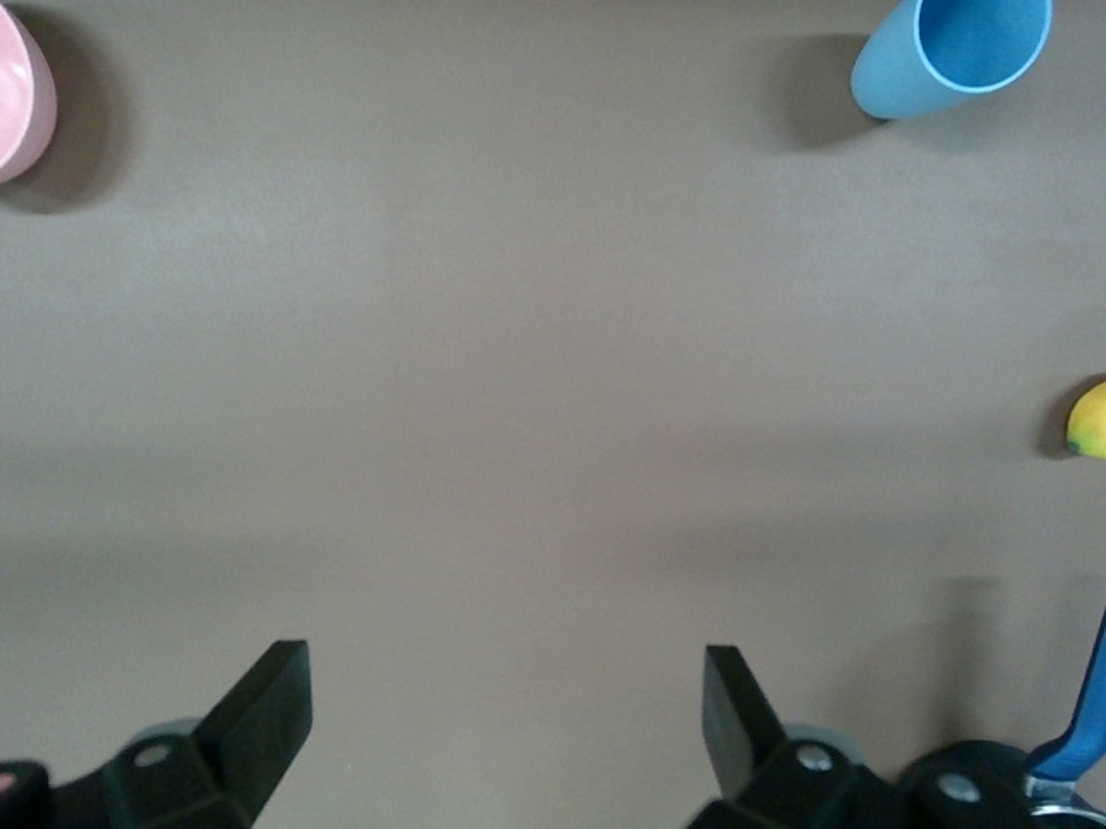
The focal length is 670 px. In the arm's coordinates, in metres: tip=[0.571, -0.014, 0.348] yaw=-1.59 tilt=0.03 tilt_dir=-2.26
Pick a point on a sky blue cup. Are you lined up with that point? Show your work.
Sky blue cup: at (904, 73)
Where the gripper would land: (527, 434)
Gap right in the picture ≈ 0.236 m
Gap up in the picture ≈ 0.235 m
Picture right, in the arm's axes = (cos(yaw), sin(yaw)) = (cos(-1.59), sin(-1.59)) = (-0.019, -1.000)
Picture up, in the arm's axes = (-sin(yaw), cos(yaw)) = (1.000, -0.019)
Move = gap right · picture right + gap up · picture up = 0.236 · (-0.019, -1.000) + 0.235 · (1.000, -0.019) = (0.231, -0.240) m
Target = tip + move = (0.571, -0.014) + (0.231, -0.240) = (0.802, -0.254) m
Distance to move = √(0.231² + (-0.240)²) = 0.333 m
Lined up (within 0.02 m)? 0.333 ≥ 0.02, so no
